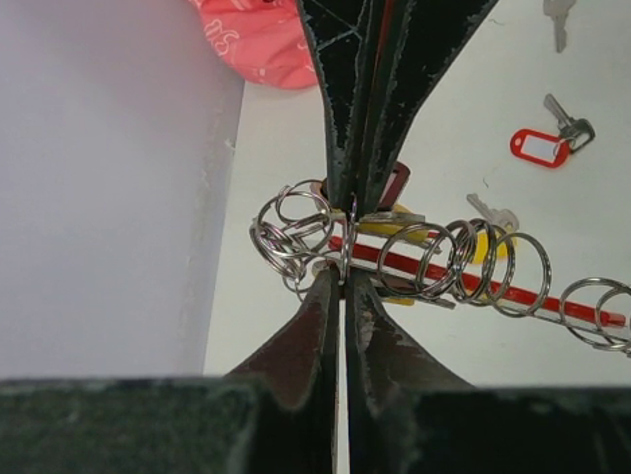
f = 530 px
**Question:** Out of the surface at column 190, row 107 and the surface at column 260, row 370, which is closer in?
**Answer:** The surface at column 260, row 370 is closer.

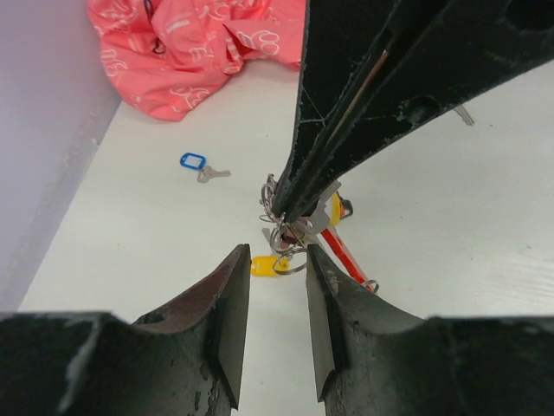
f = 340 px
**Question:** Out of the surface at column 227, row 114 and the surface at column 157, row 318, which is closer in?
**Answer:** The surface at column 157, row 318 is closer.

